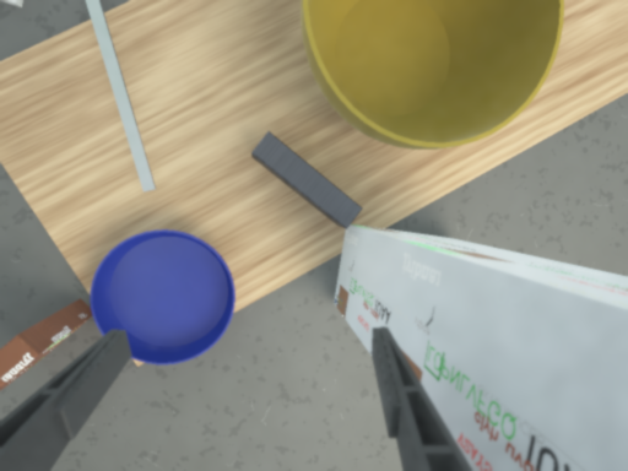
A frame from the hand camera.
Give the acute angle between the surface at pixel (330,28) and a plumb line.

About 43°

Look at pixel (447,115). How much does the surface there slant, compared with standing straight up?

About 36°

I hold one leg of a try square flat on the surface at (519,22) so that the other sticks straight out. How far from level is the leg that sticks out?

About 15°

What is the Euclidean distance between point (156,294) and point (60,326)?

About 59 mm

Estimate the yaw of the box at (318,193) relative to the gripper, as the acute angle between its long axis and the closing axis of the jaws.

About 39°

